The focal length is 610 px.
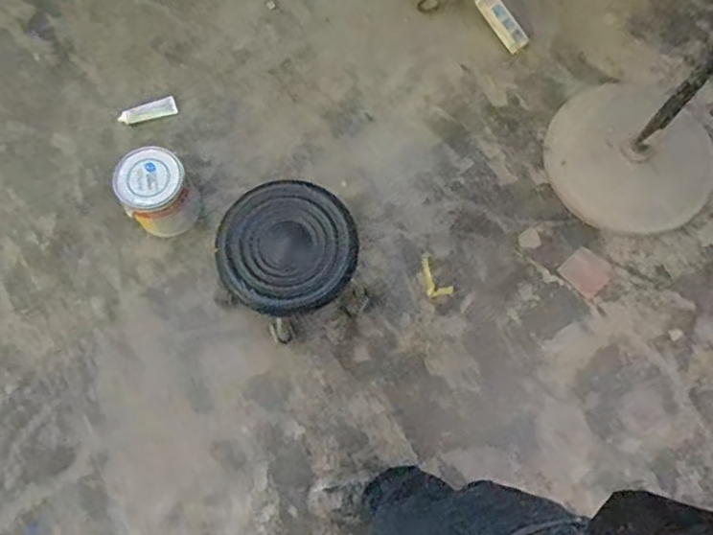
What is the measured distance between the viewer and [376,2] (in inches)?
64.53

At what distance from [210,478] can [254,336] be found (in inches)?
12.40

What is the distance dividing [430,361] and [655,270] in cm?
56.9

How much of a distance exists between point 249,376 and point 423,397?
0.388 metres

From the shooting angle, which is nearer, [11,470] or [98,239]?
[11,470]

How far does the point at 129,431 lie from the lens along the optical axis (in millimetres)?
1313

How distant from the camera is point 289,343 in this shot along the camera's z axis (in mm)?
1338

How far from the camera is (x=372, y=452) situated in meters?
1.309

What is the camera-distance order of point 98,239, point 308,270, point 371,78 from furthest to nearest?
1. point 371,78
2. point 98,239
3. point 308,270

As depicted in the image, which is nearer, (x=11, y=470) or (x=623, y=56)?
(x=11, y=470)

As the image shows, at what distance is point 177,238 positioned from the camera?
1.408 m

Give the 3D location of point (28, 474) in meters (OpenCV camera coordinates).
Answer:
(-0.686, 0.432, 1.271)

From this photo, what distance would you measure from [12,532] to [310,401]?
2.166ft

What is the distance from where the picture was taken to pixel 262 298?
121.5 cm

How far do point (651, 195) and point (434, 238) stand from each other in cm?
52.2

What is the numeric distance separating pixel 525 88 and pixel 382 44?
390 mm

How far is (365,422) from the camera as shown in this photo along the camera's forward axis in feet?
4.339

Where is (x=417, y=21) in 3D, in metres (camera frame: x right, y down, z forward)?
(0.163, -0.657, 1.625)

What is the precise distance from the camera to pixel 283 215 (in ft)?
4.031

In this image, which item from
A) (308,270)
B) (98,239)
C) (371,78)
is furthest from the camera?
(371,78)

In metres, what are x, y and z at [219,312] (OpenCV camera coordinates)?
(-0.308, 0.101, 1.372)

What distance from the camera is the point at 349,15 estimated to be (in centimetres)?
162.5
